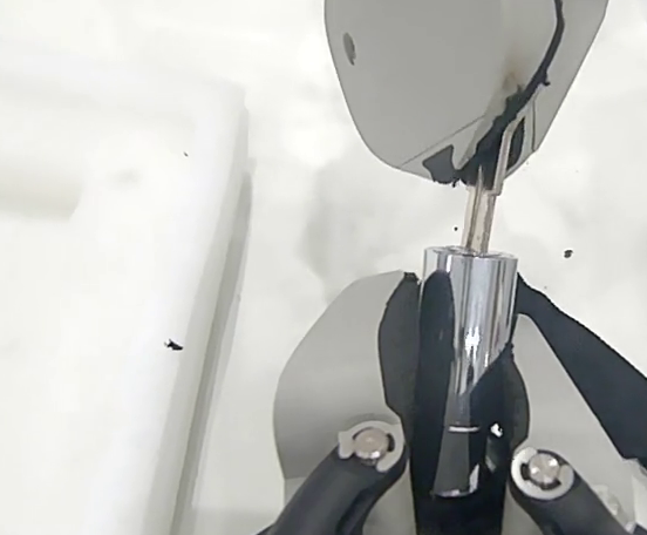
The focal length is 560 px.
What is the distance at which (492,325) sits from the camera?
10.4cm

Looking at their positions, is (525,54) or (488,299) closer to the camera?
(525,54)

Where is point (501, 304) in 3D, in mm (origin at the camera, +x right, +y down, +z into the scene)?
(34, 7, 105)

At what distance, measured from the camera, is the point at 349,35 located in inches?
4.44

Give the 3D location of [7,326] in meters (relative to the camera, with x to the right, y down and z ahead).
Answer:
(-0.096, 0.019, 0.195)

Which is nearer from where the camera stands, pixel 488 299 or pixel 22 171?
pixel 488 299

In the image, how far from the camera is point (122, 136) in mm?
241

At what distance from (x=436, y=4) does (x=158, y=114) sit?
17.7 cm

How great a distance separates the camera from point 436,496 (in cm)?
10.5

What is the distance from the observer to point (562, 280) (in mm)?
273

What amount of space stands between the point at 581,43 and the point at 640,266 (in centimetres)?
21.9

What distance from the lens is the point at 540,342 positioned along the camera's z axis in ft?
0.347

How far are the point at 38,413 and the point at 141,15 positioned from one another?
23.3 cm

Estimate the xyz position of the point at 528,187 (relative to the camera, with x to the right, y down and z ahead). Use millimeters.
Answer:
(113, -47, 307)

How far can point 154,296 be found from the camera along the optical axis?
0.655ft

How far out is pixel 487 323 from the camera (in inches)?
4.10

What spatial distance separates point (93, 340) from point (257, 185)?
115 millimetres

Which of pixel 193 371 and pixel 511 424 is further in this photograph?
pixel 193 371

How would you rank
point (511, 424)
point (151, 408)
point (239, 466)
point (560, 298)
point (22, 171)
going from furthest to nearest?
point (560, 298), point (22, 171), point (239, 466), point (151, 408), point (511, 424)

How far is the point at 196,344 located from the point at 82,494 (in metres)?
0.054

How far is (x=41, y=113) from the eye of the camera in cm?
24.3

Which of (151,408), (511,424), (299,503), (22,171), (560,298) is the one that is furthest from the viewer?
(560,298)

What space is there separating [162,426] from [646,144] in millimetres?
333
